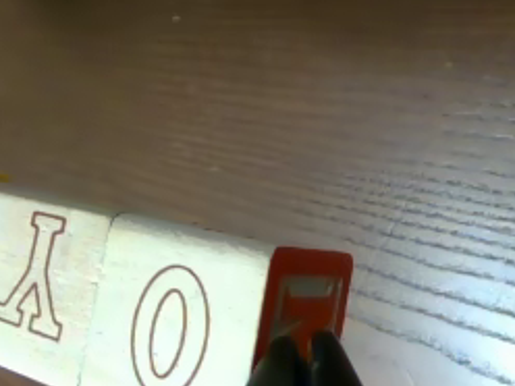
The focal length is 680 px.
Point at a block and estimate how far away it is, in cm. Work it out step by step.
Location: (44, 231)
Endpoints: (17, 372), (55, 197)
Size in pixels = √((55 − 17)² + (372 − 197)²) = 179 px
Physical size ≈ 3.1 cm
Depth = focal length × physical size / size in pixels = 680 × 3.1 / 179 = 11.8 cm
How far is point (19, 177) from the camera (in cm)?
32.3
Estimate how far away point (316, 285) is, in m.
0.105
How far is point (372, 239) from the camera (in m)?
0.221
